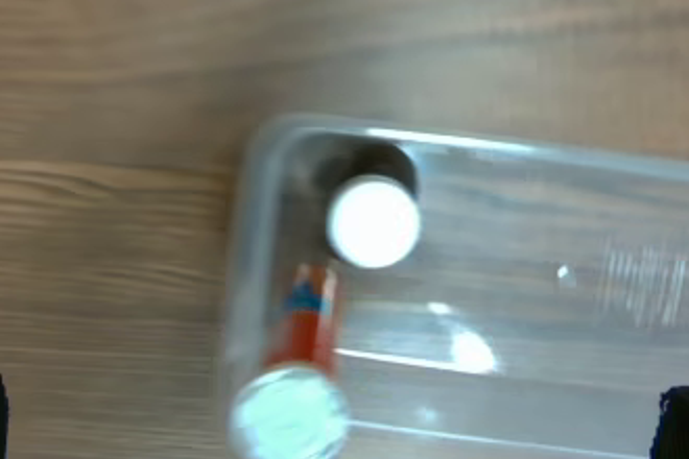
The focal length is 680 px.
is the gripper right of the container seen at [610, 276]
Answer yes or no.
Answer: No.
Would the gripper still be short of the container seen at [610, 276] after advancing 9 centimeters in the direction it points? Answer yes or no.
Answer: Yes.
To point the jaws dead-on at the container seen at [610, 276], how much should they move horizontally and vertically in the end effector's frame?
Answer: Right 14.5 centimeters, down 13.0 centimeters.
